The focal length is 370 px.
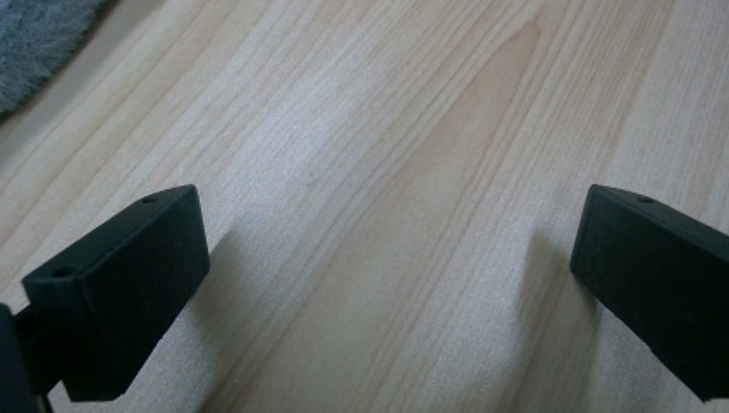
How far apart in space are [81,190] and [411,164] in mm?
93

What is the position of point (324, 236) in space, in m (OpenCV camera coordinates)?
(-0.010, 0.008, 0.098)

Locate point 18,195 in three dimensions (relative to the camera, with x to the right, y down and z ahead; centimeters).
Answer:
(-9.5, -0.3, 10.2)

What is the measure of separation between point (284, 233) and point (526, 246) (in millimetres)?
64

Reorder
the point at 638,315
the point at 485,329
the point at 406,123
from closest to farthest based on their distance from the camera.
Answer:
the point at 638,315
the point at 485,329
the point at 406,123

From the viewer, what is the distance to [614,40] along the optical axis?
12.6 centimetres

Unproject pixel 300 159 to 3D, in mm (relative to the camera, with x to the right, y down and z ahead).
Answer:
(-18, -13, 107)

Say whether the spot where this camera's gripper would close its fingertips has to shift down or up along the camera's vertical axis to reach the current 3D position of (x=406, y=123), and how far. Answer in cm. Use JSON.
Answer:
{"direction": "up", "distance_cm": 3.1}

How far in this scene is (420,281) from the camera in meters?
0.094

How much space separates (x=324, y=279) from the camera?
0.094m

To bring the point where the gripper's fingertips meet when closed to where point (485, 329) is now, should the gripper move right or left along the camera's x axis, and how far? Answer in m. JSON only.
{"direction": "right", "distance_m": 0.019}

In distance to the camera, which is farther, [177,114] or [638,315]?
[177,114]

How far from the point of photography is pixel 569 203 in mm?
102

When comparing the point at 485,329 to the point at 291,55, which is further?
the point at 291,55

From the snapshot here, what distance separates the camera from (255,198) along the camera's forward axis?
102mm

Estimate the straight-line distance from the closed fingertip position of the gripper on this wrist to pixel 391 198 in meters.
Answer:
0.013

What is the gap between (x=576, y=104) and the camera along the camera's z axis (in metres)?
0.115

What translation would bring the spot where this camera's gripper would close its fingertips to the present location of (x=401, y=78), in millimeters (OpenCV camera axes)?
(2, -47, 6)

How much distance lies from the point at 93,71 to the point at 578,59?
159mm

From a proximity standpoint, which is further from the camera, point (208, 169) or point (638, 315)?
point (208, 169)

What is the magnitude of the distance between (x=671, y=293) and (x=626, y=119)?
0.233 feet

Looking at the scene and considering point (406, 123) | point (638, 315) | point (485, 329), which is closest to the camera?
point (638, 315)

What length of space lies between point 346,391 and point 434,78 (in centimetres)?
9.4

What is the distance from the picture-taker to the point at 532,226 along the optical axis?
0.100m

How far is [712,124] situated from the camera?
0.370ft

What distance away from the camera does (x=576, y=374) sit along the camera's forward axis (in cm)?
8.6

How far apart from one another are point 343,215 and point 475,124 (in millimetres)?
49
